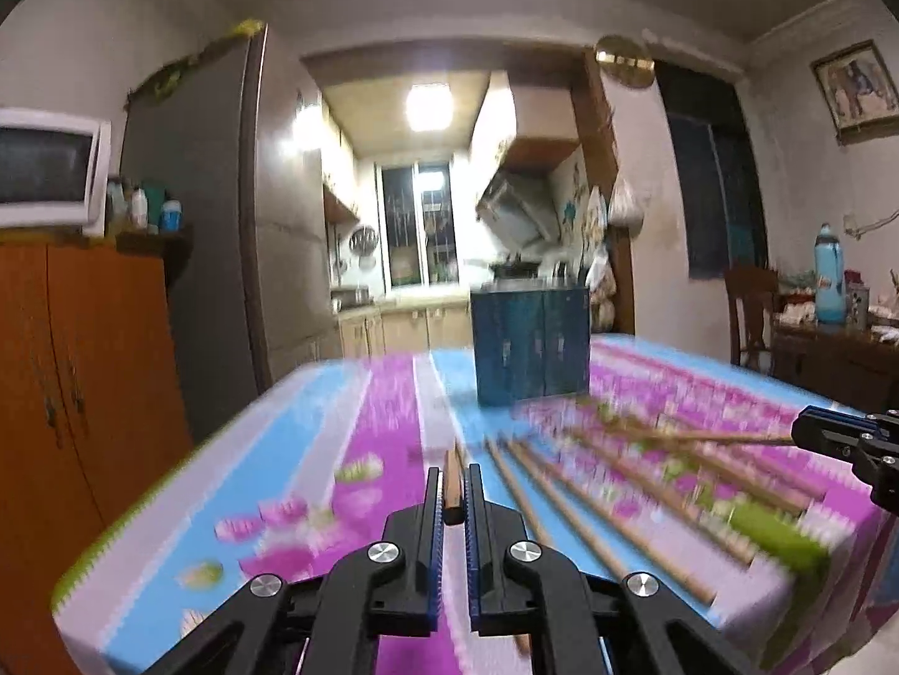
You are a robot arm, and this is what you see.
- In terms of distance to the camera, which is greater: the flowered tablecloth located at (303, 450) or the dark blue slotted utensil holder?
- the dark blue slotted utensil holder
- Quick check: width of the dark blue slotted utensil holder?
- 6 in
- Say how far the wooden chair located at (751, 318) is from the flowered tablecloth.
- 88 in
